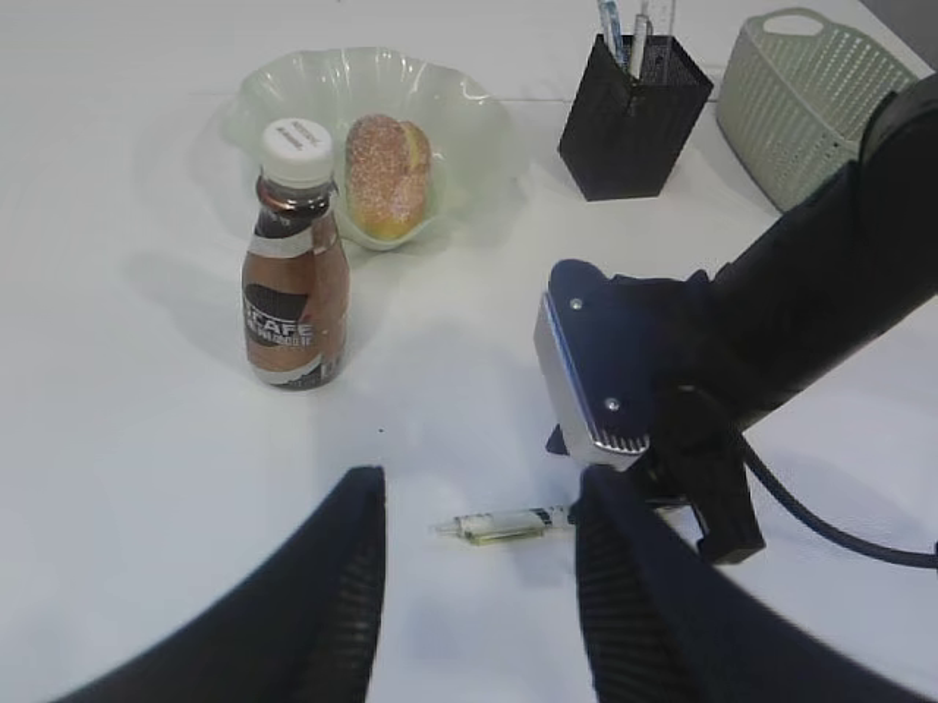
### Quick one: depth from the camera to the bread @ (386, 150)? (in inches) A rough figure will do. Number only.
20

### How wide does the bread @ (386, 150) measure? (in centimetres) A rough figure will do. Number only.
6

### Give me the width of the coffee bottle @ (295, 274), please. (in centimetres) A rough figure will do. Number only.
5

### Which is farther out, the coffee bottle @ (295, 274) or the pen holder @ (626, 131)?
pen holder

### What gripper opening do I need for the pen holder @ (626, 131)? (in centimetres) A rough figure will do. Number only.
10

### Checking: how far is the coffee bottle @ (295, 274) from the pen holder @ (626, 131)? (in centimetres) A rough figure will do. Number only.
31

